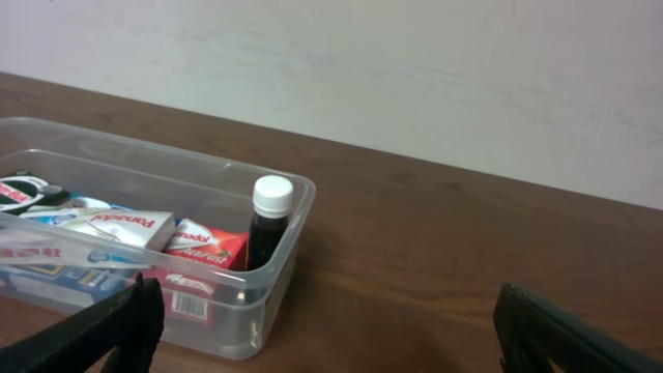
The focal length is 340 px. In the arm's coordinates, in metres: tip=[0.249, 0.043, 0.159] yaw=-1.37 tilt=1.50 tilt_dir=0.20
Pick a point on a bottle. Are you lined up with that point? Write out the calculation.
Bottle: pixel (272, 190)
Spot straight below the gripper: below the picture
Error right in the picture ≈ -0.039 m
Error up in the picture ≈ 0.152 m
Picture right, in the arm's axes = (cos(yaw), sin(yaw)) = (cos(-1.37), sin(-1.37)) = (0.199, -0.980)
Picture up, in the arm's axes = (-sin(yaw), cos(yaw)) = (0.980, 0.199)
Move = error right * picture right + error up * picture up = -0.039 * (0.199, -0.980) + 0.152 * (0.980, 0.199) = (0.141, 0.068) m
Target = tip + move = (0.249, 0.043) + (0.141, 0.068) = (0.390, 0.111) m
Distance to move = sqrt(0.141^2 + 0.068^2) = 0.157 m
Lined up (within 0.02 m)? 0.157 >= 0.02, so no
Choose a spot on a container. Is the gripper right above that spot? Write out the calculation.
Container: pixel (143, 175)
Spot straight below the gripper: below the picture
Error right in the picture ≈ -0.185 m
Error up in the picture ≈ 0.237 m
Picture right, in the arm's axes = (cos(yaw), sin(yaw)) = (cos(-1.37), sin(-1.37)) = (0.199, -0.980)
Picture up, in the arm's axes = (-sin(yaw), cos(yaw)) = (0.980, 0.199)
Move = error right * picture right + error up * picture up = -0.185 * (0.199, -0.980) + 0.237 * (0.980, 0.199) = (0.195, 0.228) m
Target = tip + move = (0.249, 0.043) + (0.195, 0.228) = (0.444, 0.271) m
Distance to move = sqrt(0.195^2 + 0.228^2) = 0.300 m
Lined up (within 0.02 m)? 0.300 >= 0.02, so no
